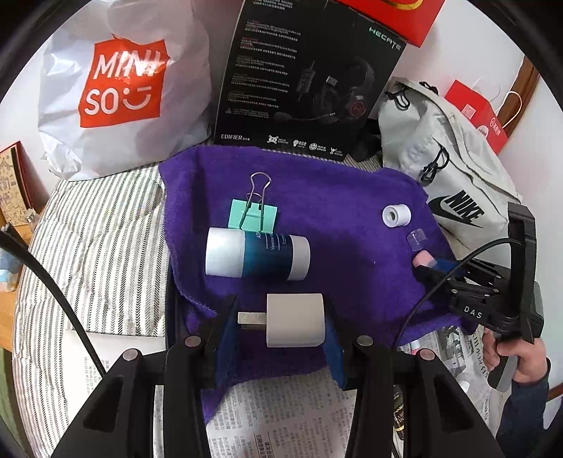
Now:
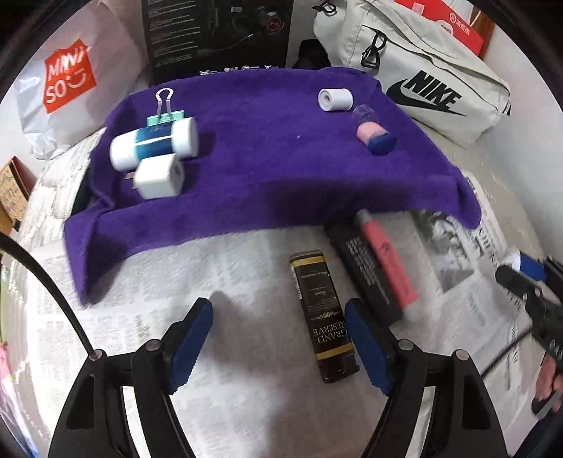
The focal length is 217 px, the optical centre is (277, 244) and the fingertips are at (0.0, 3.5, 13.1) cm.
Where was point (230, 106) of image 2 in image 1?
[309, 202]
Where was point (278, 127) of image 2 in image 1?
[355, 243]
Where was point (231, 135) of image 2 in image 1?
[316, 247]
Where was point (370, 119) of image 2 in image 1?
[424, 247]
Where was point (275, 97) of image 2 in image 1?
[349, 199]
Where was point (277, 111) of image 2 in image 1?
[352, 221]
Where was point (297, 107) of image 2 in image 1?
[366, 216]
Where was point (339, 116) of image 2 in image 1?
[396, 232]
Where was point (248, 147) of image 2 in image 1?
[332, 267]
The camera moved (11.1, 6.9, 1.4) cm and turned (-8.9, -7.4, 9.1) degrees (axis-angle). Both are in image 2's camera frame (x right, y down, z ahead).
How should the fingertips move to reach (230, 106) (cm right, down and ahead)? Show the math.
Match in image 1: (309, 202)
Lens distortion: too large to triangulate
Estimated depth ≈ 20.7 cm
Right of the camera ≈ -5.4 cm
Down from the camera ≈ -15.8 cm
From the fingertips = (right, down, depth) − fingertips = (-5.4, -15.8, 20.7) − (0.0, 3.5, 13.1) = (-5.4, -19.3, 7.6) cm
Between the fingers? no
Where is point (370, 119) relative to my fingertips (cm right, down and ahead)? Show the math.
Match in image 1: (424, 247)
Lens distortion: too large to triangulate
Estimated depth ≈ 19.1 cm
Right of the camera ≈ 10.1 cm
Down from the camera ≈ -13.6 cm
From the fingertips = (right, down, depth) − fingertips = (10.1, -13.6, 19.1) − (0.0, 3.5, 13.1) = (10.1, -17.1, 6.0) cm
Between the fingers? no
